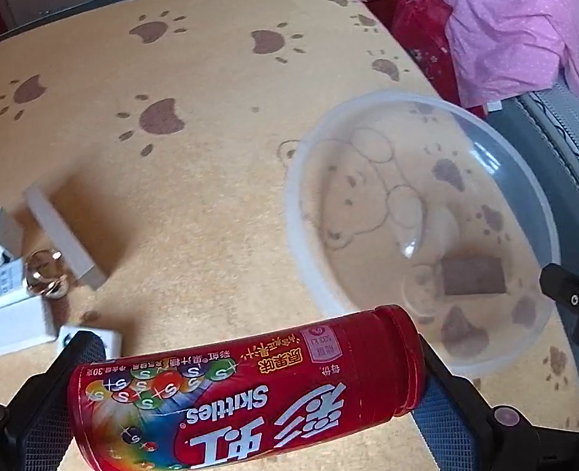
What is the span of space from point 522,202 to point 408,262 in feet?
0.43

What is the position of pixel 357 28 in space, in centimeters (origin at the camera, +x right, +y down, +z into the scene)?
(8.4, -23.7, 38.7)

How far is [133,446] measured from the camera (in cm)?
7.5

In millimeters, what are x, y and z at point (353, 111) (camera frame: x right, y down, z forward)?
(51, -96, 285)

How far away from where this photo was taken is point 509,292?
0.882ft

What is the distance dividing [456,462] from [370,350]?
0.124ft

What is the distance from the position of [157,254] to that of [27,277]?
9.5 centimetres

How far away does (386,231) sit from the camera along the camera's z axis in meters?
0.28

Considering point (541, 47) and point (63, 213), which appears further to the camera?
point (541, 47)

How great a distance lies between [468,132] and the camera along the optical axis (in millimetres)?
309

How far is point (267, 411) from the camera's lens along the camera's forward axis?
8.4cm

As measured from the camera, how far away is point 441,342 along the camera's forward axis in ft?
0.81

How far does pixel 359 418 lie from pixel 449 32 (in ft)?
4.33

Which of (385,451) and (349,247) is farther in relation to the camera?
(349,247)

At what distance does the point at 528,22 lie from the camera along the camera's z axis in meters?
0.80

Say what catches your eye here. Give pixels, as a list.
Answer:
- clear bowl [297,206]

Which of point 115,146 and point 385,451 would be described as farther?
point 115,146

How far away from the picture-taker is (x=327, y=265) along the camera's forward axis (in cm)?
26.3
